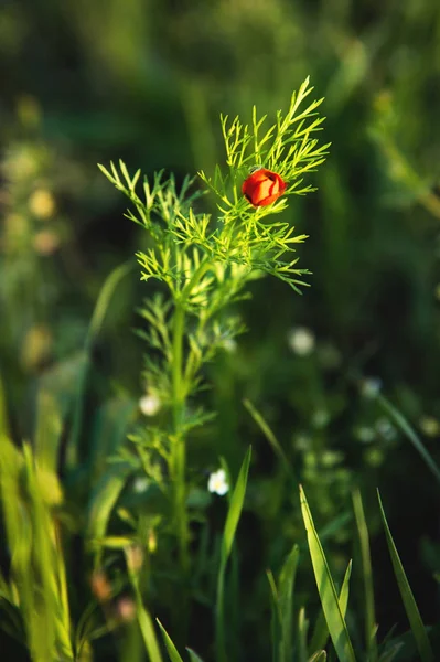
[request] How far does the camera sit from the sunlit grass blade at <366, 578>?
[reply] 0.369 meters
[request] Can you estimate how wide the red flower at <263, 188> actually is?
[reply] 0.014 meters
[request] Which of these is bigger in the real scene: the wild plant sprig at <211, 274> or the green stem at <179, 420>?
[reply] the wild plant sprig
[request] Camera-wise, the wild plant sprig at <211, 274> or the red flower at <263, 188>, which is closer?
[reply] the red flower
